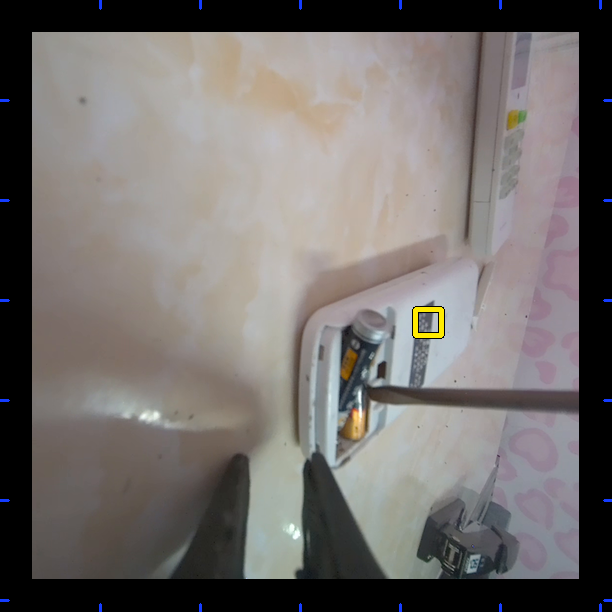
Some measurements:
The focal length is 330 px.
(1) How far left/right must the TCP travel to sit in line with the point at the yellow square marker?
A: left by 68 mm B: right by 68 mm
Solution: B: right by 68 mm
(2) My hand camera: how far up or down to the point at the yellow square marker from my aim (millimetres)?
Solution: up by 10 mm
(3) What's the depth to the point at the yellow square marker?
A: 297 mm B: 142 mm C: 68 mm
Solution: B: 142 mm
